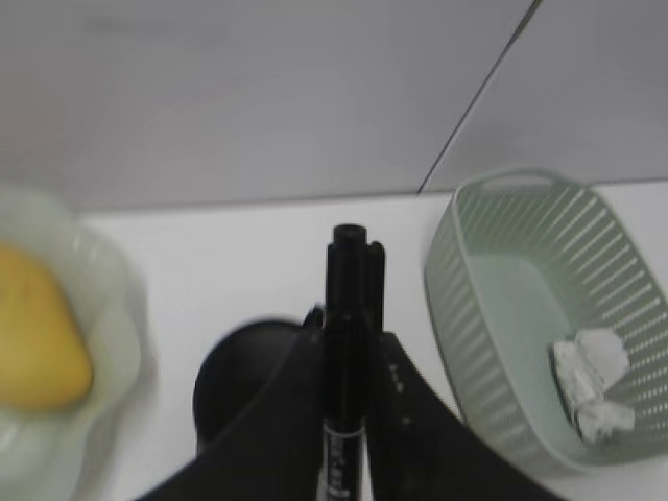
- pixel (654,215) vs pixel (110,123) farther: Pixel (654,215)
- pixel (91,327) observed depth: 329 mm
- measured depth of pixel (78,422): 297 mm
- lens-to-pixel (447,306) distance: 393 mm
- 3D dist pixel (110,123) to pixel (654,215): 570 mm
